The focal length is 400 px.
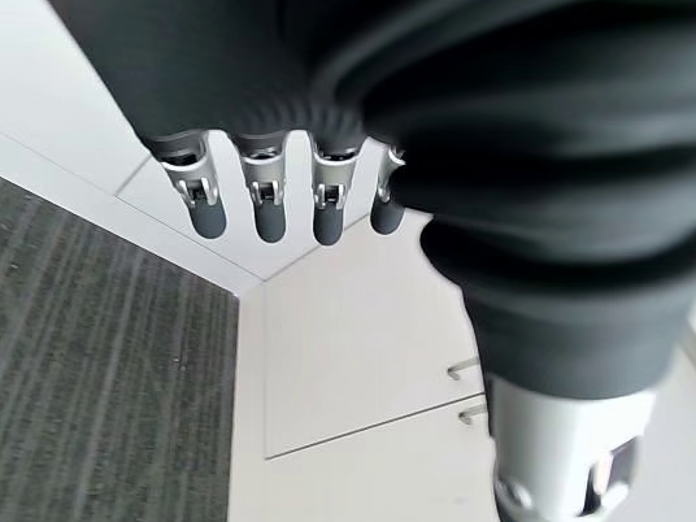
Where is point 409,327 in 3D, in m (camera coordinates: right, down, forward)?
(0.098, 0.106, 0.636)

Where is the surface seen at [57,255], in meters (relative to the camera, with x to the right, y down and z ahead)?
(-0.472, -0.009, 0.642)

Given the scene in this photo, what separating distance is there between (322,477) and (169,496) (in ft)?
0.791

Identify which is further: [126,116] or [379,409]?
[379,409]

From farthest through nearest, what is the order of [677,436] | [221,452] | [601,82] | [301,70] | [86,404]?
1. [221,452]
2. [86,404]
3. [677,436]
4. [301,70]
5. [601,82]

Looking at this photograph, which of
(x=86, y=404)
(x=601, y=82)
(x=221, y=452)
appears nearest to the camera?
(x=601, y=82)

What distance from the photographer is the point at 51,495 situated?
48.4 cm

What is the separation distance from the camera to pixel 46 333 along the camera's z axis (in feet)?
1.879

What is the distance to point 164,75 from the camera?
73 millimetres

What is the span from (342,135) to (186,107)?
0.031m

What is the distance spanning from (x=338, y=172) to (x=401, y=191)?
3.20 inches

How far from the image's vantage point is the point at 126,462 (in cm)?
57.3

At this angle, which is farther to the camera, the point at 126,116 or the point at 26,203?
the point at 26,203

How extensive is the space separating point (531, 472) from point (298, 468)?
0.671m

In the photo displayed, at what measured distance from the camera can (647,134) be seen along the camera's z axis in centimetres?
4.7

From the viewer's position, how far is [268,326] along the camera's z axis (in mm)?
872

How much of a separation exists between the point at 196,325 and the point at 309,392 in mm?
273

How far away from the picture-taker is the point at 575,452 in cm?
6.8

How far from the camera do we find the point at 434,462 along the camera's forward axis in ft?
1.707

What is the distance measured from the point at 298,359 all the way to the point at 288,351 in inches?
1.37

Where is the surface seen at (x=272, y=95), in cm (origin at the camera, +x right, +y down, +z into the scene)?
(-1.4, -3.0, 7.4)

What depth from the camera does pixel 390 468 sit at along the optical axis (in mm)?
555

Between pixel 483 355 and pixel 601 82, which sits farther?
pixel 483 355
